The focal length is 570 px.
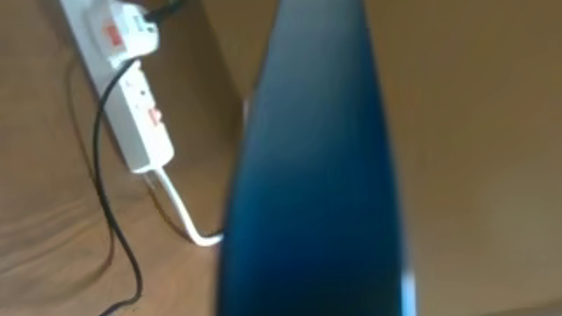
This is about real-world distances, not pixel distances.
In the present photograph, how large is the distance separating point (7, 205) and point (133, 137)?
0.538ft

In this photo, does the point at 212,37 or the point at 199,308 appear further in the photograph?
the point at 212,37

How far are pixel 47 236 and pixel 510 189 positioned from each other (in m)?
0.636

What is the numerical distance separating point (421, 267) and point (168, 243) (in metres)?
0.455

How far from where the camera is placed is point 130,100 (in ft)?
1.760

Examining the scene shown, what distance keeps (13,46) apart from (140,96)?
13.2cm

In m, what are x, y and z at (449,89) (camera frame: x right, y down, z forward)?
(0.247, -0.099, 0.816)

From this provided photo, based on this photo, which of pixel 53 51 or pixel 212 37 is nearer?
pixel 53 51

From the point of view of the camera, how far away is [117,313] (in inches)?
17.78

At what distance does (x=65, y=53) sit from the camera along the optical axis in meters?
0.509

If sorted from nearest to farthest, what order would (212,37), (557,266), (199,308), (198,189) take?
(199,308)
(198,189)
(557,266)
(212,37)

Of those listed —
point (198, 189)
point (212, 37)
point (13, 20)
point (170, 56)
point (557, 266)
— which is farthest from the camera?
point (212, 37)

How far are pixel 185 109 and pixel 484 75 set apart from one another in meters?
0.420

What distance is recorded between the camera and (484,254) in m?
0.829

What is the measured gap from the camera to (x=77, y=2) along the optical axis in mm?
528

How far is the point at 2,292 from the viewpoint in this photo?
1.172 feet

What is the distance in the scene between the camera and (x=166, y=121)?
65.2 centimetres

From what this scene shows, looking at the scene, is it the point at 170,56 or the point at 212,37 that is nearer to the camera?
the point at 170,56

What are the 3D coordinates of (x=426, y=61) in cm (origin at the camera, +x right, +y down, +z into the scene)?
(21.5, -14.0, 82.2)

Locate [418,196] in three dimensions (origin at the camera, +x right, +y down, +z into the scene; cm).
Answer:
(21.0, 5.9, 85.1)

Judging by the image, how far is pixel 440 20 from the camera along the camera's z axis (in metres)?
0.809

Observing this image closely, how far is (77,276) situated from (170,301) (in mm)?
122

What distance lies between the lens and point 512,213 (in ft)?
2.649
